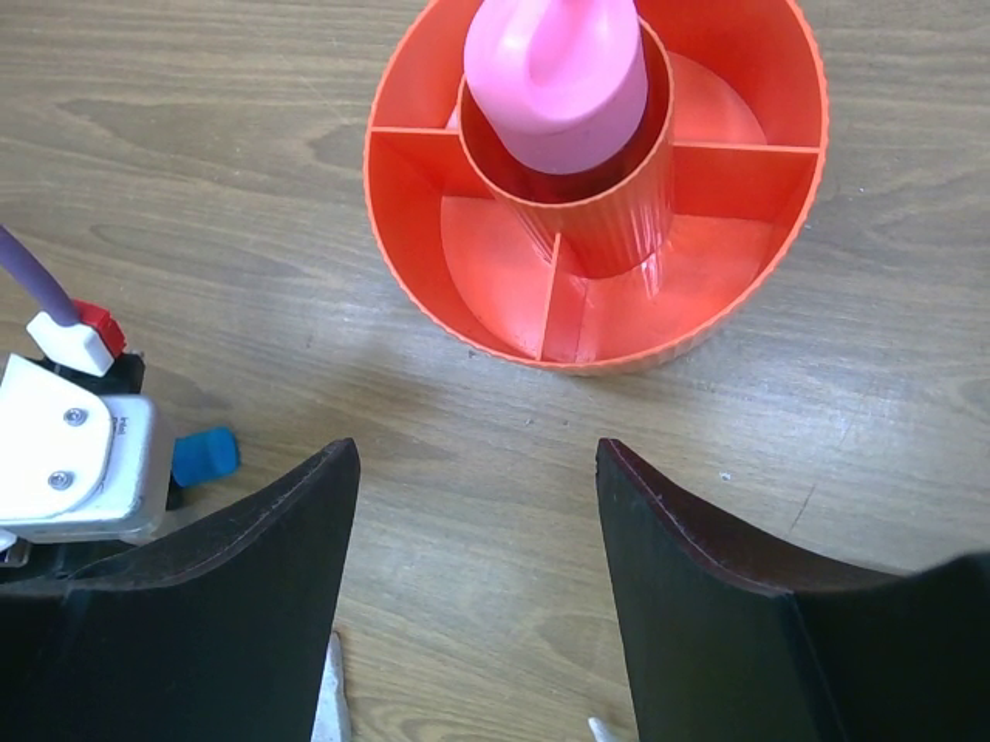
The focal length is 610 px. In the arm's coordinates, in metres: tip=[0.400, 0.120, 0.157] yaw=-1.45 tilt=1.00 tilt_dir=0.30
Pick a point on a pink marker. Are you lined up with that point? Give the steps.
Pink marker: pixel (557, 68)
Where the gripper would land if lowered straight down: (570, 446)
Offset right in the picture: about 0.026 m (measured in the arm's xy plane; from this camera angle, the point appears left of the landing spot)
Offset up in the picture: about 0.087 m
Picture right, in the arm's axes = (cos(yaw), sin(yaw)) = (cos(-1.45), sin(-1.45)) = (0.121, -0.993)
Picture up, in the arm's axes = (-sin(yaw), cos(yaw)) = (0.993, 0.121)
Move = offset right * picture right + offset up * picture up = 0.026 * (0.121, -0.993) + 0.087 * (0.993, 0.121) = (0.090, -0.015) m
Goal = tip + move = (0.400, 0.120) + (0.090, -0.015) = (0.490, 0.105) m
Length of the move = sqrt(0.090^2 + (-0.015)^2) = 0.091 m
Lined up (within 0.02 m)? 0.091 >= 0.02, so no
